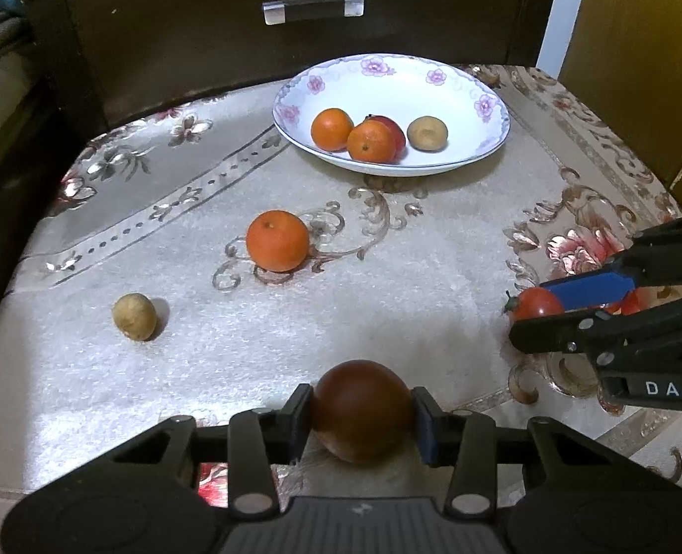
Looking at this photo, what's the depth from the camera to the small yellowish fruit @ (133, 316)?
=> The depth is 17 centimeters.
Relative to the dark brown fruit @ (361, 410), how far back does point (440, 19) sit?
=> Roughly 19 centimeters farther from the camera.
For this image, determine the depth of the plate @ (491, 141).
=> It's about 24 centimeters away.
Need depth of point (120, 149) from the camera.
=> Estimated at 29 centimeters.
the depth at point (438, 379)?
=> It's about 17 centimeters away.
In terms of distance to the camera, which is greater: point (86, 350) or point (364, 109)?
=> Point (364, 109) is the more distant one.
